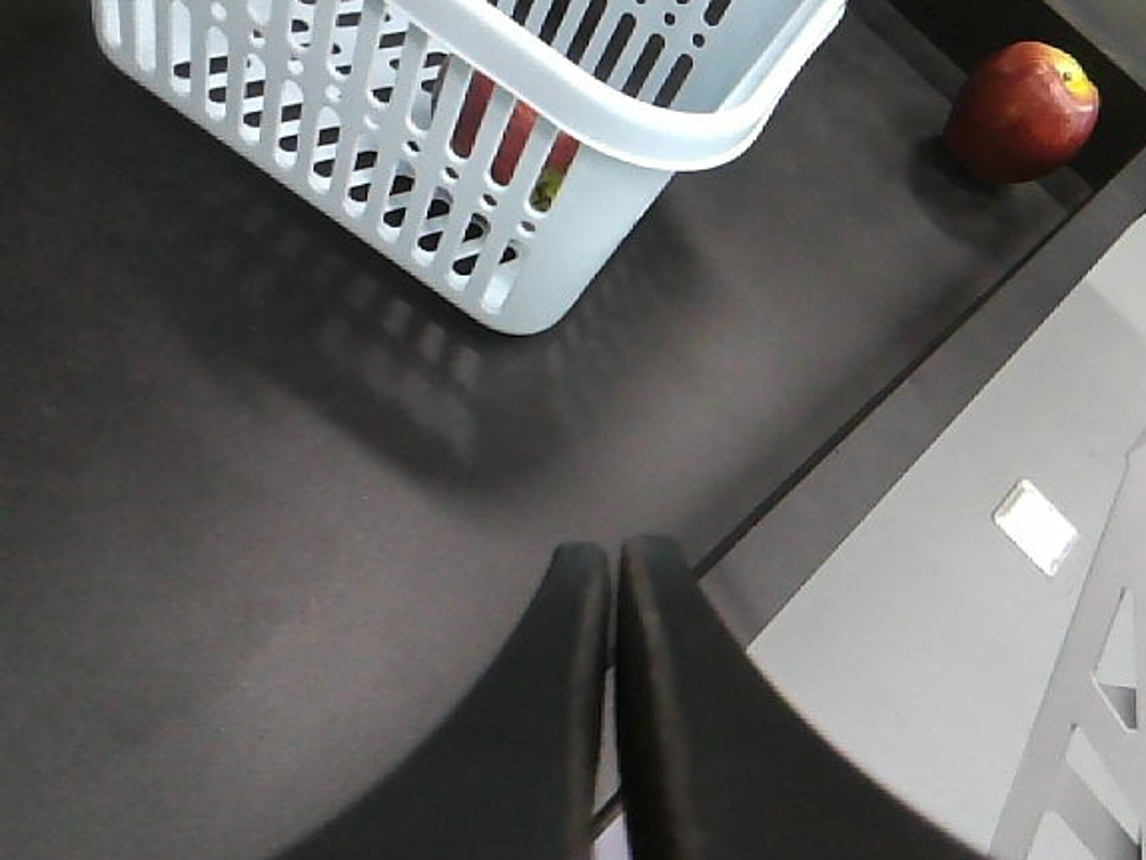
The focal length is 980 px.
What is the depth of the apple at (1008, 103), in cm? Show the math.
Real span ≈ 7.5 cm
Edge pixels: (976, 70), (1067, 162)
Apparent span = √((1067 - 976)² + (162 - 70)²) = 129 px
Depth = focal length · real span / apparent span = 980 · 7.5 / 129 = 57.0 cm
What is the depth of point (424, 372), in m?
0.38
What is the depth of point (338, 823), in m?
0.06
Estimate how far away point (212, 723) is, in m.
0.29
